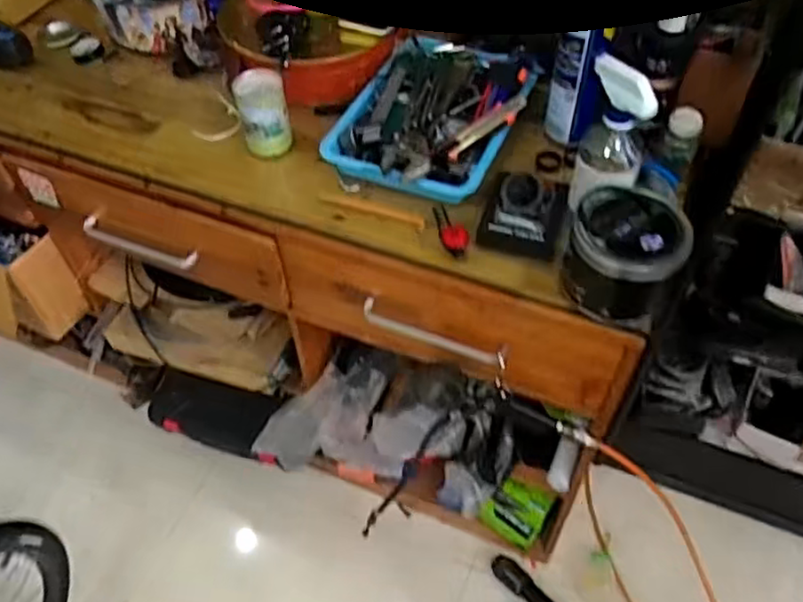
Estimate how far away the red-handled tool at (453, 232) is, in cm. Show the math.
Edge pixels: (432, 209), (466, 251)
Physical span across the view ~ 6.8 cm
Span in the image = sqrt((466 - 432)**2 + (251 - 209)**2) = 54 px
Focal length ~ 680 px
Distance from the camera = focal length * physical span / span in the image = 680 * 6.8 / 54 = 85.6 cm
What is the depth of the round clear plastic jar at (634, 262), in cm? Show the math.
Edge pixels: (628, 187), (628, 323)
Physical span across the view ~ 15.5 cm
Span in the image = 323 - 187 = 136 px
Distance from the camera = focal length * physical span / span in the image = 680 * 15.5 / 136 = 77.5 cm
